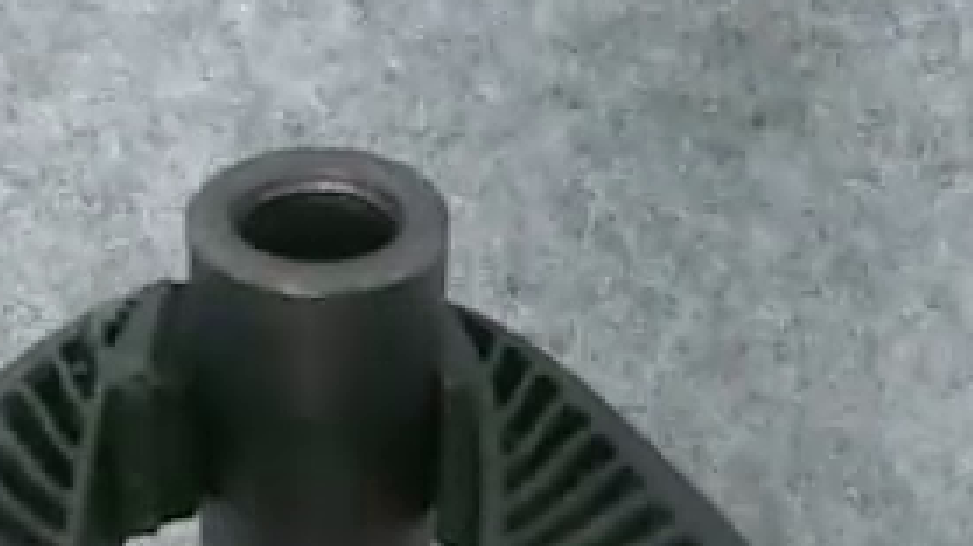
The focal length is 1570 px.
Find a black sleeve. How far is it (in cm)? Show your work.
Pixel: (316, 418)
Endpoints: (182, 390), (439, 414)
Size in the image = √((439 − 182)² + (414 − 390)²) = 258 px
Physical size ≈ 2.1 cm
Distance = focal length × physical size / size in the image = 1570 × 2.1 / 258 = 12.8 cm
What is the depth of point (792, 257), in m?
0.293
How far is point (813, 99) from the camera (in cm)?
30.2
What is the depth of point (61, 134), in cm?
30.2
